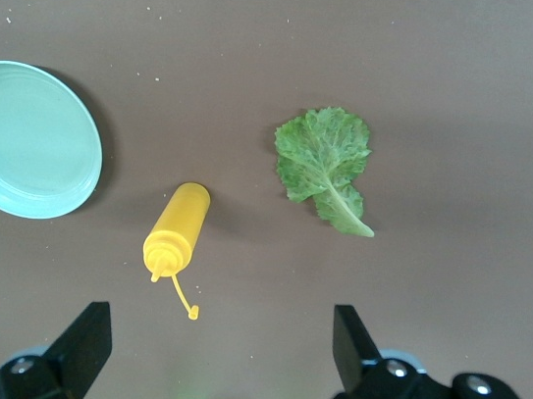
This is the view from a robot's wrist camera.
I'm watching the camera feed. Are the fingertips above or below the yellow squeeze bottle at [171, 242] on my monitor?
Below.
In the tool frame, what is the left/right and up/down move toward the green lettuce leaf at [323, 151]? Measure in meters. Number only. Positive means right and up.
[+0.099, +0.054]
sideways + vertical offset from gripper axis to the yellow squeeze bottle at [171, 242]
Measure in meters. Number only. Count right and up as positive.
[-0.062, -0.026]
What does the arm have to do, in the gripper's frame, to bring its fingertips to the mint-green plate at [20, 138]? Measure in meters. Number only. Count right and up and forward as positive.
[-0.278, +0.069, +0.326]
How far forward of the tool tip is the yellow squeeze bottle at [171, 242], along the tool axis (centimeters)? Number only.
19.3
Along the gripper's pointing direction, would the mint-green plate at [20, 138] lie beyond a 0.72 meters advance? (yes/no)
No.
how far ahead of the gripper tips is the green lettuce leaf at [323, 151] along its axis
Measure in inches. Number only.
11.4
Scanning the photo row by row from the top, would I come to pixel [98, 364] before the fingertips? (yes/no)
No.
